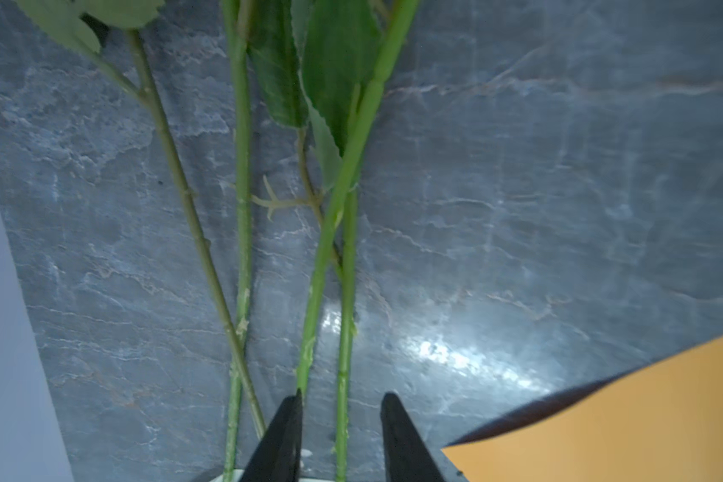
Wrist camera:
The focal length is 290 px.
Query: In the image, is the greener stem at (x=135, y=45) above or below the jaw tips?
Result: The greener stem at (x=135, y=45) appears above the jaw tips in the image.
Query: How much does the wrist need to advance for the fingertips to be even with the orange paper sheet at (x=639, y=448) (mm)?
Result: Approximately 8 mm.
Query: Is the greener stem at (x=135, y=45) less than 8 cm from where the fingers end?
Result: No
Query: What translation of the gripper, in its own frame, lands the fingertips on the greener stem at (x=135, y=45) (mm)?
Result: Move the gripper 64 mm to the left, 102 mm up and 52 mm forward.
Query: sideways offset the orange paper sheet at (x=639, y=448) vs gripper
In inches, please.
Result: That's 5.0 in to the right.
